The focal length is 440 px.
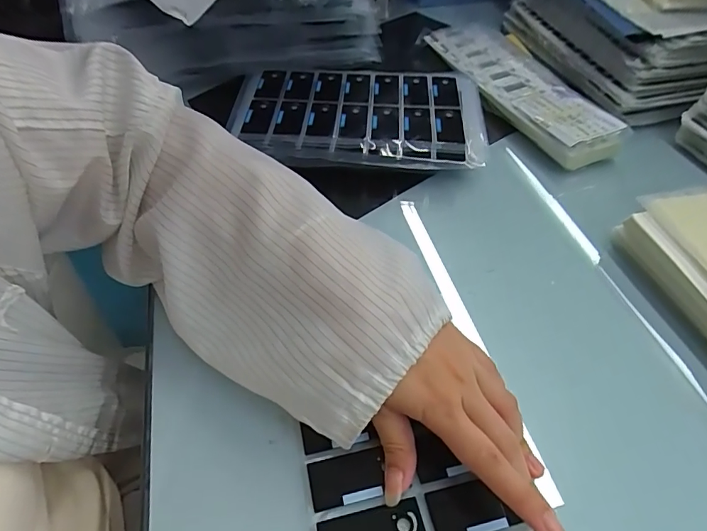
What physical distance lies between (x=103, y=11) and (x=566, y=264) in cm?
60.2

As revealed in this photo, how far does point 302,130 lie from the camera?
433 mm

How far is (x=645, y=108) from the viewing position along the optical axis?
1.572 ft

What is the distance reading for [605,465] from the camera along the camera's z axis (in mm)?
639

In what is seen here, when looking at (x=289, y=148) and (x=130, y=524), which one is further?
(x=289, y=148)

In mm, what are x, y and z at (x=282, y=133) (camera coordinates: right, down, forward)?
(-70, -130, 435)

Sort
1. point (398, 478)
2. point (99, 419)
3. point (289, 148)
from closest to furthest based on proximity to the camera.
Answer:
point (398, 478), point (99, 419), point (289, 148)

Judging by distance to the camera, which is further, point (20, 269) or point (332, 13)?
point (332, 13)

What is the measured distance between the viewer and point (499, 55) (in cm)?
54.8

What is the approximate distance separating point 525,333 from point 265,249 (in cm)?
46.6

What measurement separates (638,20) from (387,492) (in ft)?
1.672

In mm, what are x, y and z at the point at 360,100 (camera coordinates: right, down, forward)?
(7, -175, 469)

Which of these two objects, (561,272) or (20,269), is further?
(561,272)

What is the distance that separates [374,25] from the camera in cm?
50.9

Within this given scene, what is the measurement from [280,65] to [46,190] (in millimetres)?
348

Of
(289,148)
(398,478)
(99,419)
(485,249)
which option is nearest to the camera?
(398,478)

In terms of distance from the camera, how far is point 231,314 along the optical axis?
0.279 meters

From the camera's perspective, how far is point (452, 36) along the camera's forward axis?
22.28 inches

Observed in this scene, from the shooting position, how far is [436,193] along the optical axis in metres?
0.457

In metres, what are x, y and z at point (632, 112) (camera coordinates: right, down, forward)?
(0.304, -0.167, 0.481)

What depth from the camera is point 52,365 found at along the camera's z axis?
288mm

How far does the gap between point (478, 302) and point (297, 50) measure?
0.403 meters

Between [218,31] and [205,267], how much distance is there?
0.315 metres
